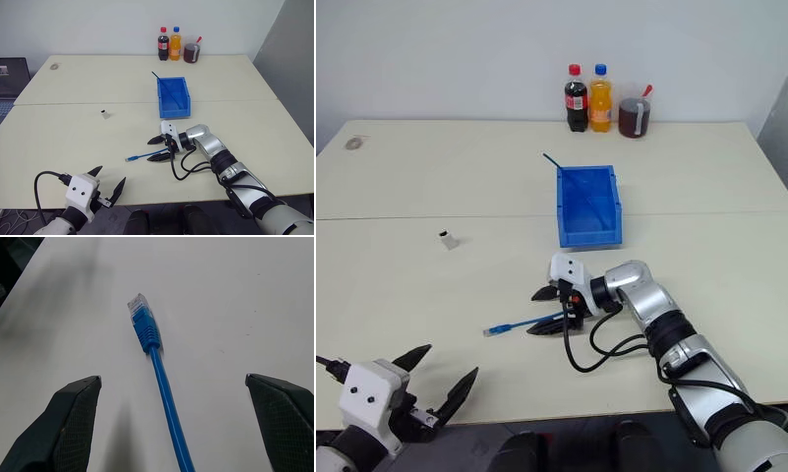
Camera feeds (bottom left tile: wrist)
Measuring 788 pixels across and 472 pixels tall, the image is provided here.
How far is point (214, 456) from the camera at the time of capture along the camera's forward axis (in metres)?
0.103

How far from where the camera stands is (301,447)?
68 millimetres

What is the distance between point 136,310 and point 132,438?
0.267 ft

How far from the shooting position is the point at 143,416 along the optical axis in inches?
4.83

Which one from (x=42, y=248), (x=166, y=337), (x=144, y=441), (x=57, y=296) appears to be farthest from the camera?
(x=42, y=248)

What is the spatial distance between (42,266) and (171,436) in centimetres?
22.6

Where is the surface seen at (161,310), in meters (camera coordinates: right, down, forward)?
(0.003, -0.030, 0.175)

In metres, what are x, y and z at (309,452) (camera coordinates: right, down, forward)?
(0.039, 0.025, 0.065)

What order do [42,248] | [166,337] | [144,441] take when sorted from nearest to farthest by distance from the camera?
[144,441] → [166,337] → [42,248]

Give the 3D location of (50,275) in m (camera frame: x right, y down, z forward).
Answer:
(-0.101, -0.075, 0.238)

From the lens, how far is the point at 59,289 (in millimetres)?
219

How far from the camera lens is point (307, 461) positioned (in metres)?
0.066

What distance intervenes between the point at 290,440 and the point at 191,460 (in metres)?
0.043

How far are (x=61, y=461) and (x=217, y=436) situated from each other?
0.069 metres

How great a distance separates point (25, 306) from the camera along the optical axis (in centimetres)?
21.0

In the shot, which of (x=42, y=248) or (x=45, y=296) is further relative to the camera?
(x=42, y=248)

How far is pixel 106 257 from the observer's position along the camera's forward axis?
243 millimetres

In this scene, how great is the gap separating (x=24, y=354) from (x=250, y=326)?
15.0cm

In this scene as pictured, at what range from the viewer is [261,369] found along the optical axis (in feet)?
0.420

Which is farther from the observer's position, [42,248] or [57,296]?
[42,248]

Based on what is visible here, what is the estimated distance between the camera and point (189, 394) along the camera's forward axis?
126 mm

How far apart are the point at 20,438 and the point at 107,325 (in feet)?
0.398

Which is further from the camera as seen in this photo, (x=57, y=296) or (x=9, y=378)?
(x=57, y=296)
